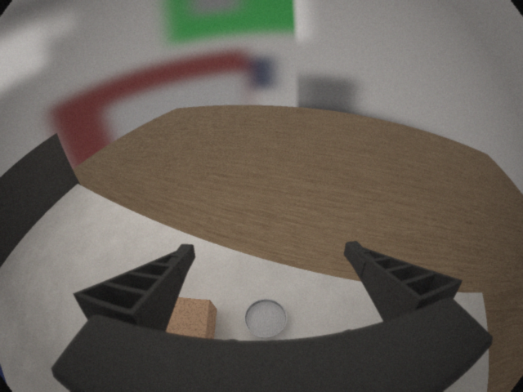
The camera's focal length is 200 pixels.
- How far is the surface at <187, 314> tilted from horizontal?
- 0°
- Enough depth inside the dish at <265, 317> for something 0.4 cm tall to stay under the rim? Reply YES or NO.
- YES
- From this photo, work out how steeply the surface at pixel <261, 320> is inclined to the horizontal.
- 0°
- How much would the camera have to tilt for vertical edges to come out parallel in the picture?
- 39°
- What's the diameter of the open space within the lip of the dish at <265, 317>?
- 6.1 cm
